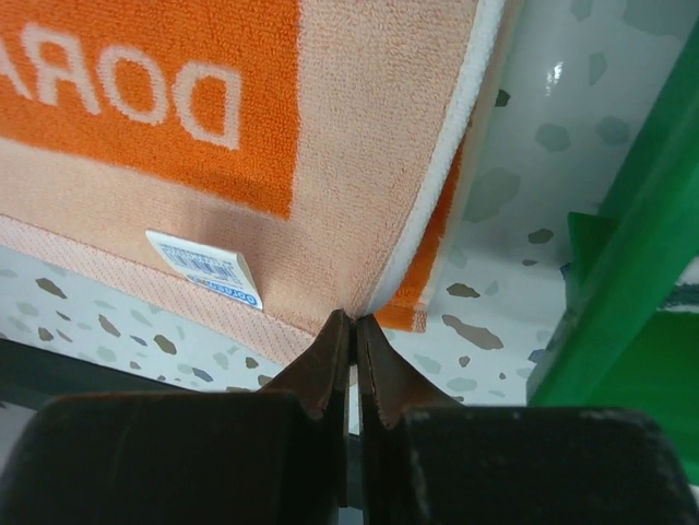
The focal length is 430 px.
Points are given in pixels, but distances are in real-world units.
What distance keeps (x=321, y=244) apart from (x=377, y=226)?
2.3cm

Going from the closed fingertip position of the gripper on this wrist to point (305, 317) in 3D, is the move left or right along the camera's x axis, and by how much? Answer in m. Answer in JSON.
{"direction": "left", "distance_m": 0.019}

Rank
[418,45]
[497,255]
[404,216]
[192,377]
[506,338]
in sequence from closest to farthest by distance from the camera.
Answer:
[418,45], [404,216], [497,255], [506,338], [192,377]

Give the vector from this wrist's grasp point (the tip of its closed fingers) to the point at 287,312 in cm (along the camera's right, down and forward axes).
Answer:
(-2.6, -0.1, 2.0)

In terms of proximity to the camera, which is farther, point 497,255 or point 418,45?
point 497,255

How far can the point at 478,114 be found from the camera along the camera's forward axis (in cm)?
13.1

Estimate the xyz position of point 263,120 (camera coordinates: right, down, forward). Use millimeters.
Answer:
(-31, -48, 139)

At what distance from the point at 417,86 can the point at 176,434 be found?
0.111 metres

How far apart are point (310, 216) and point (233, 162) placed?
33 mm

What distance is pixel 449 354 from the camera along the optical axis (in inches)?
8.23

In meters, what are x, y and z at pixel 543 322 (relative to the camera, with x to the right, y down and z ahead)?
(0.078, 0.022, 0.179)

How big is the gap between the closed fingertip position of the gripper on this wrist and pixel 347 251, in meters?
0.024

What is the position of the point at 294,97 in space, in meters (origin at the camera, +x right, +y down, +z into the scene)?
(-0.020, -0.052, 0.131)

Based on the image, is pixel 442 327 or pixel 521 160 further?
pixel 442 327

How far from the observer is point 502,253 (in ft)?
0.533

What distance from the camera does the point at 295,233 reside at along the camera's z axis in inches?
6.19

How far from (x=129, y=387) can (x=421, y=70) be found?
31.7cm

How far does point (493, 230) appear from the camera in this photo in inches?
6.17

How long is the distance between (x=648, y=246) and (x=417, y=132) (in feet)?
0.224

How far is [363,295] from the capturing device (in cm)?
14.7

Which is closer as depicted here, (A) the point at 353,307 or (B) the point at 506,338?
(A) the point at 353,307

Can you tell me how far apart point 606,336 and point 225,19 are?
131 millimetres

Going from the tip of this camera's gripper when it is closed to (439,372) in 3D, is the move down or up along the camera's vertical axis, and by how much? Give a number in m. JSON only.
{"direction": "down", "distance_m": 0.035}

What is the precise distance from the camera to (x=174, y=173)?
16.2 centimetres

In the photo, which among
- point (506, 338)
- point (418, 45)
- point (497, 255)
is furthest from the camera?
point (506, 338)

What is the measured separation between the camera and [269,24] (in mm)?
121

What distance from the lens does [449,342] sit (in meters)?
0.203
